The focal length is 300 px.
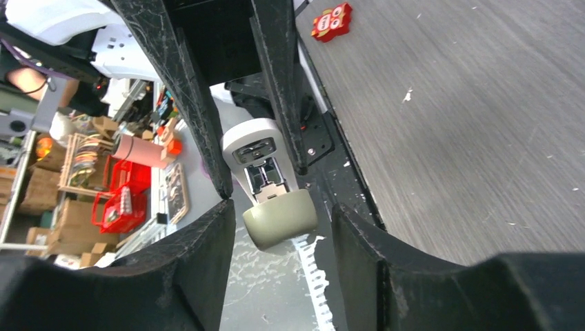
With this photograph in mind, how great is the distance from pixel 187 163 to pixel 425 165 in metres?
0.583

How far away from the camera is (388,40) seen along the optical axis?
433 mm

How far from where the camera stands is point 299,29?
0.586 m

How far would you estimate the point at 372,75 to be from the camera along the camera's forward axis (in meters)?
0.438

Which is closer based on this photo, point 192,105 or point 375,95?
point 192,105

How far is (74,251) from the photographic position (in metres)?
2.674

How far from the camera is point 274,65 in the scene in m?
0.125

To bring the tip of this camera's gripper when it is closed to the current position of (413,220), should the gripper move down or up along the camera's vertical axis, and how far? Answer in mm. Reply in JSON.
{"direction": "down", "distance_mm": 41}

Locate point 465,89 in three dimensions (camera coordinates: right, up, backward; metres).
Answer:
(0.204, 0.093, -0.342)

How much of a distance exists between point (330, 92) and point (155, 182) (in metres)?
0.599

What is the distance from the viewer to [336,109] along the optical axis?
0.469m

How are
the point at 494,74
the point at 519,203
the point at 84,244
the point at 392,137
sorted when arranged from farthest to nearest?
1. the point at 84,244
2. the point at 392,137
3. the point at 494,74
4. the point at 519,203

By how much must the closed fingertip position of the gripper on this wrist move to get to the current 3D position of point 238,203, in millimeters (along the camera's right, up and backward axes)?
(-93, -46, -420)

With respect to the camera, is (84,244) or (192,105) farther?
(84,244)

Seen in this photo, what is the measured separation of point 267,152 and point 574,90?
1.039 ft

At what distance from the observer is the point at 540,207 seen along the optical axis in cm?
27.0

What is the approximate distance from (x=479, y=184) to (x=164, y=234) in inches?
27.15

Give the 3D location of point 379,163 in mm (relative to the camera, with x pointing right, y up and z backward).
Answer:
(119, 8, -394)

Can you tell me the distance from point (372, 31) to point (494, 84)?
0.676 feet

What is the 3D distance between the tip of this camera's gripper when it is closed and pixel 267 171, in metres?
0.026

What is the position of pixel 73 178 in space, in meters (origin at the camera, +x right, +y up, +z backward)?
(-2.211, -0.092, -3.030)

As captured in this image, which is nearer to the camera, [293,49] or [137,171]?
[293,49]

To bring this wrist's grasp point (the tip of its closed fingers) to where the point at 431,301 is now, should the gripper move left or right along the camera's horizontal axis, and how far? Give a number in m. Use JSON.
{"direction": "right", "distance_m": 0.027}

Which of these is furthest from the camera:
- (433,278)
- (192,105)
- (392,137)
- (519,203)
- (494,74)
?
(392,137)

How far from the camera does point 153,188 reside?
85.0cm

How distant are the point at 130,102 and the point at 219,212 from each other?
1320mm

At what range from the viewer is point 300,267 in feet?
1.419
